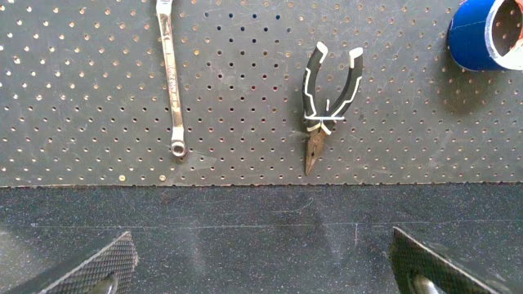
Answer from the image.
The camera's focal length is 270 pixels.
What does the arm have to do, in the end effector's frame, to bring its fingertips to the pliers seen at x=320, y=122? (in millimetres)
The hand-frame displacement from the fingertips to the pliers seen at x=320, y=122 is 60 millimetres to the right, 35 millimetres down and 217 millimetres forward.
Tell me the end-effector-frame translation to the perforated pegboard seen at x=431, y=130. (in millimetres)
It's 213 millimetres to the right, 59 millimetres down and 262 millimetres forward.
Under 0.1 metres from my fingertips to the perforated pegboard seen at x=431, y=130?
nope
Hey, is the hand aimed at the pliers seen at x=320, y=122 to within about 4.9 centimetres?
nope
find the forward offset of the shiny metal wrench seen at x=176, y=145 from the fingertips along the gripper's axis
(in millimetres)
219 millimetres or so.
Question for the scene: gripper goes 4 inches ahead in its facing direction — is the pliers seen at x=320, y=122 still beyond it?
yep
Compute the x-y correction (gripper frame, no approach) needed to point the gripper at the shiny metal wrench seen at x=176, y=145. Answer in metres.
To center the shiny metal wrench seen at x=176, y=145 on the tool axis, the gripper moves 0.113 metres to the left and 0.071 metres down.
